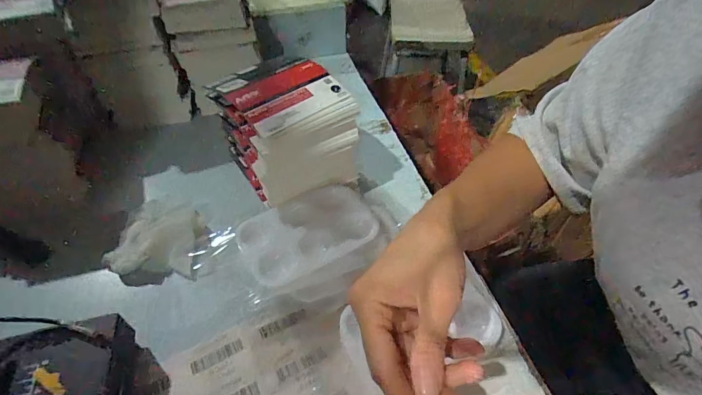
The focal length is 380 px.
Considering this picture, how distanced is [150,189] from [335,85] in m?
0.251

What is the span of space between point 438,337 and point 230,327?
0.200 meters

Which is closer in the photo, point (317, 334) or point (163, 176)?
point (317, 334)

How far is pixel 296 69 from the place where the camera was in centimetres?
38.4

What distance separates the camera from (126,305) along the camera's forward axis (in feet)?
1.161

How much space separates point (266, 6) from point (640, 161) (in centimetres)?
70.6

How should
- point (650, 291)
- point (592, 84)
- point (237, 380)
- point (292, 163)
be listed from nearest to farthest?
1. point (650, 291)
2. point (592, 84)
3. point (237, 380)
4. point (292, 163)

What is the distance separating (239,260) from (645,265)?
0.308m

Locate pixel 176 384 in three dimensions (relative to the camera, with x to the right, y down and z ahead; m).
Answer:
(-0.141, 0.151, 0.308)

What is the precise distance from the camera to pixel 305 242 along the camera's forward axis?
346 millimetres

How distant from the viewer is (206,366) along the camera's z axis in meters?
0.318

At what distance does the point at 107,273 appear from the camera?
0.371 m

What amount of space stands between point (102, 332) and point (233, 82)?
0.246 metres

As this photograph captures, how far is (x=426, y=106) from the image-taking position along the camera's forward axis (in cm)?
88.6

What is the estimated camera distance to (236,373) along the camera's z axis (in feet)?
1.028

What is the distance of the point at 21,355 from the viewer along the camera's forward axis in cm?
26.6

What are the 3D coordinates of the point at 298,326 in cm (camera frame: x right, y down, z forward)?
(-4.6, 11.3, 33.3)

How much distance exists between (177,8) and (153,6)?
0.029 m

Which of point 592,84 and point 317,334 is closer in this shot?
point 592,84

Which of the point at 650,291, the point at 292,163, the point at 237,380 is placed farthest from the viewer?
the point at 292,163

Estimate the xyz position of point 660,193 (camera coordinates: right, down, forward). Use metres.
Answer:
(0.184, -0.002, 0.227)

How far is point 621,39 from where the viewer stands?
25.8 centimetres
